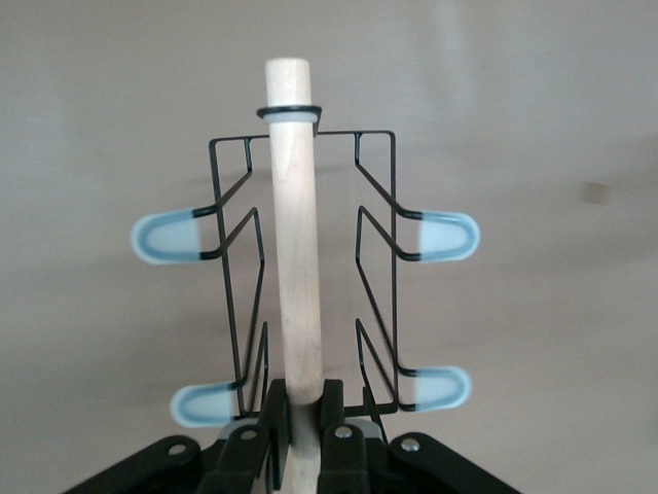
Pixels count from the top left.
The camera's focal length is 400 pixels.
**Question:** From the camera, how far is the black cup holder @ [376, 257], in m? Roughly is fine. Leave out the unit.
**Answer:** 0.47

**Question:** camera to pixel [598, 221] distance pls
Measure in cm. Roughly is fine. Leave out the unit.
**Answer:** 48

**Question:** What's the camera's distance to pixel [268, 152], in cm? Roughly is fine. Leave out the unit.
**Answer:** 43

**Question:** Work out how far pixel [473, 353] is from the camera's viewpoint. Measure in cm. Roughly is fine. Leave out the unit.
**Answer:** 50

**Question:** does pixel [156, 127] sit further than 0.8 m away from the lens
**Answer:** Nope

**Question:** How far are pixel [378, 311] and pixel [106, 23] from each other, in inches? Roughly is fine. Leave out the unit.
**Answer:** 17

